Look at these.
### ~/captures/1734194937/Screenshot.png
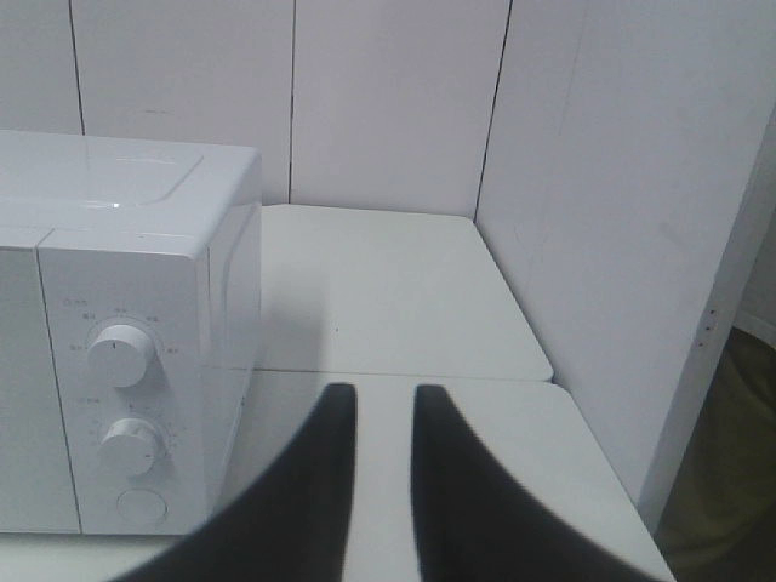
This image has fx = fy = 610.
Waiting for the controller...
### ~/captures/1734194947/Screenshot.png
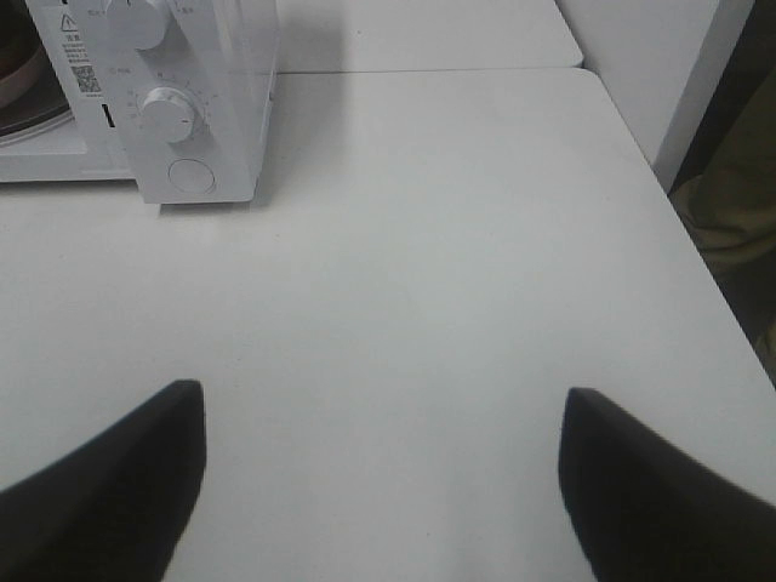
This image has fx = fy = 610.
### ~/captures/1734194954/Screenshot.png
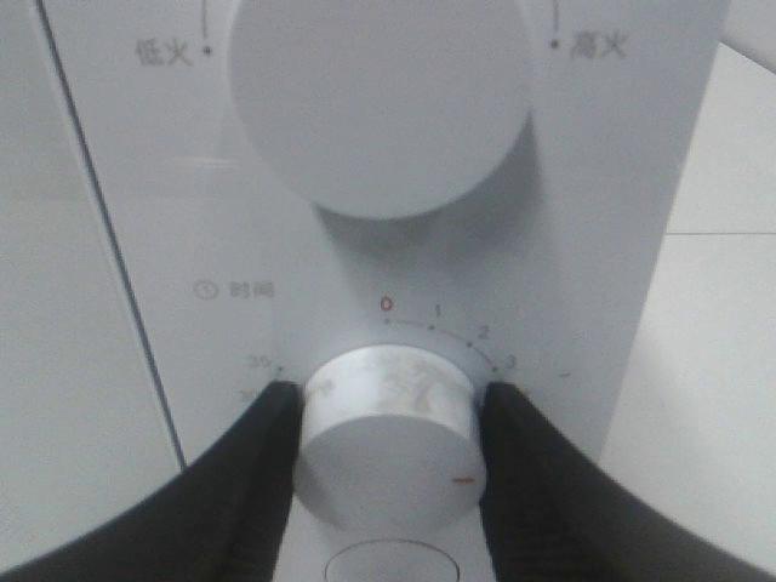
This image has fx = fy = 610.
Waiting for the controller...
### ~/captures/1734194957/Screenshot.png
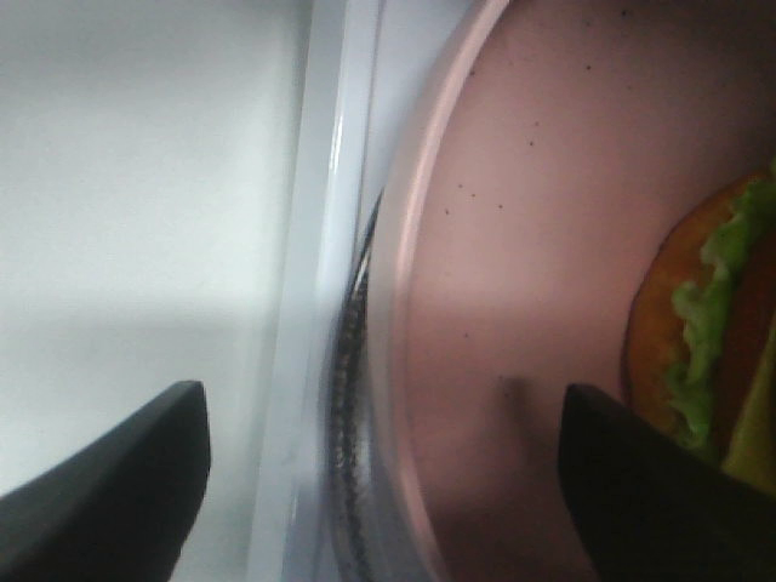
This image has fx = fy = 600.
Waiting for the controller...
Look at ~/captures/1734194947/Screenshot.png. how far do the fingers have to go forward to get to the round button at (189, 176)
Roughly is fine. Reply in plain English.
The forward offset of the round button at (189, 176) from the gripper's fingertips along the gripper's pointing direction is 0.39 m.
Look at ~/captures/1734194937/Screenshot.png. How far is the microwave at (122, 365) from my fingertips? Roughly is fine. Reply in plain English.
Straight-line range from the fingertips to the microwave at (122, 365): 0.31 m.
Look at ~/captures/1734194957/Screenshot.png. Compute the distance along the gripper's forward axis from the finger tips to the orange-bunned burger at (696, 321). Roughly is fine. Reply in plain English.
The forward offset of the orange-bunned burger at (696, 321) from the gripper's fingertips along the gripper's pointing direction is 0.04 m.
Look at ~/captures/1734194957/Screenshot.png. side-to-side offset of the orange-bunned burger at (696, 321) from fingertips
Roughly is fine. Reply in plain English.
To line the gripper up with the orange-bunned burger at (696, 321), it needs to move 0.08 m right.
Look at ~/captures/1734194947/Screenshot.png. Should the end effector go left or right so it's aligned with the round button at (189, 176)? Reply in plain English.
The round button at (189, 176) lies to the gripper's left.
